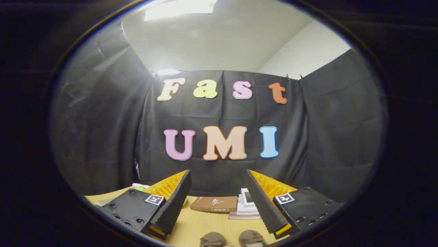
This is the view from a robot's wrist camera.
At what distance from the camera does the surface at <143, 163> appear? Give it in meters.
0.870 m.
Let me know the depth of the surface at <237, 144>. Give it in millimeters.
I'd say 922 mm.
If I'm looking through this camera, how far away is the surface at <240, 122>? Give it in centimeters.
Maybe 97.9 cm.
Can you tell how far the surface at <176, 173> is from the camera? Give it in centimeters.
87.7 cm or so.
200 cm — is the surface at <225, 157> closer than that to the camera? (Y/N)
Y
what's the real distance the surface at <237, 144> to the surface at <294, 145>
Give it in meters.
I get 0.526 m.
